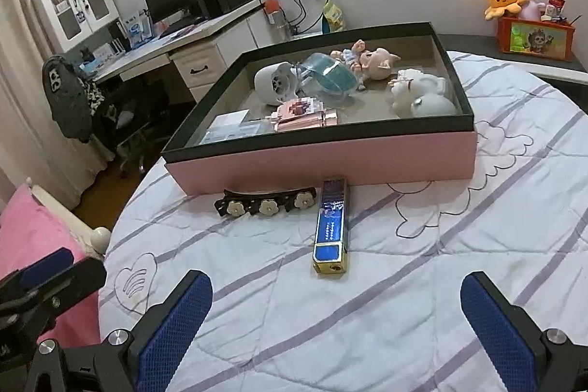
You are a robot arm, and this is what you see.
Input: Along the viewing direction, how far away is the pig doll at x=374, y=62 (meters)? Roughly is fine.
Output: Maybe 0.32 m.
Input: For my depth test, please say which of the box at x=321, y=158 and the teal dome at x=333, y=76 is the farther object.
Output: The teal dome is further.
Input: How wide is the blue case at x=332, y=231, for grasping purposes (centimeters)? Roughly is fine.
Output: I'd say 2 cm.
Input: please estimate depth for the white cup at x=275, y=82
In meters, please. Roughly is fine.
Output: 0.33 m from the camera.
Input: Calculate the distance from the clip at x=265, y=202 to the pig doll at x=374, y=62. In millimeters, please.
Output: Estimated: 205 mm.
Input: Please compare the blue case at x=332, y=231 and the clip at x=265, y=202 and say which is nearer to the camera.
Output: Going with the blue case.
